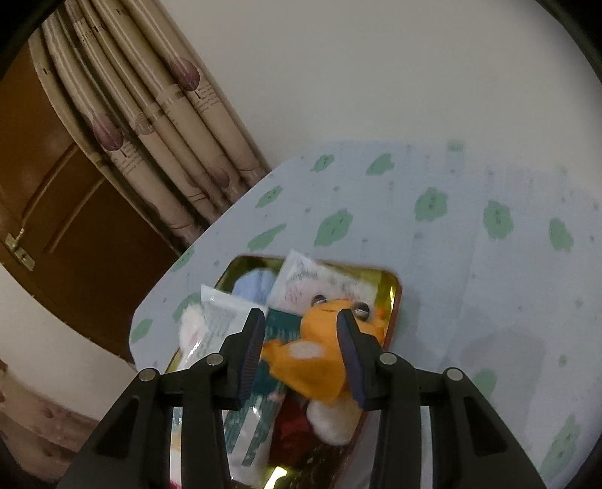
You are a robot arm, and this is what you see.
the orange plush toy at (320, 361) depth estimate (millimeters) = 115
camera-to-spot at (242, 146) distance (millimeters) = 683
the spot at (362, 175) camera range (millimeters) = 350
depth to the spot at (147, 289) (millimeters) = 781
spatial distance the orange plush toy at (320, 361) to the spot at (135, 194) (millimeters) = 705
